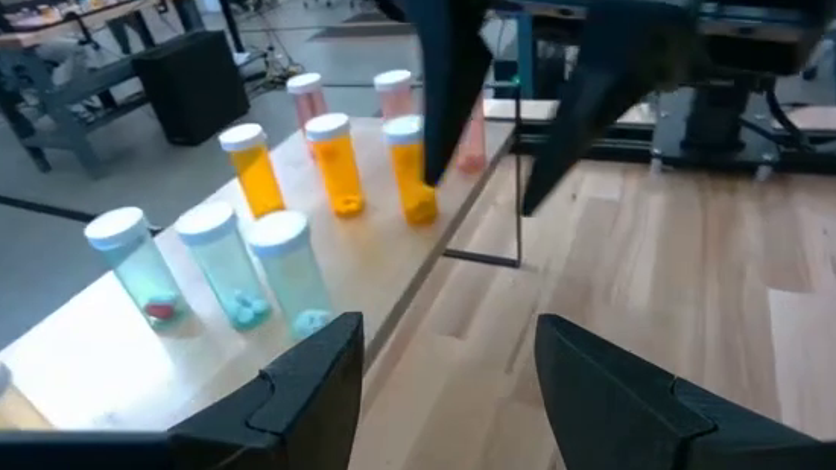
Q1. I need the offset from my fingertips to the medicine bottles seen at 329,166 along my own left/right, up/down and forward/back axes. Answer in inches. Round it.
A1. 2 in left, then 0 in up, then 8 in forward

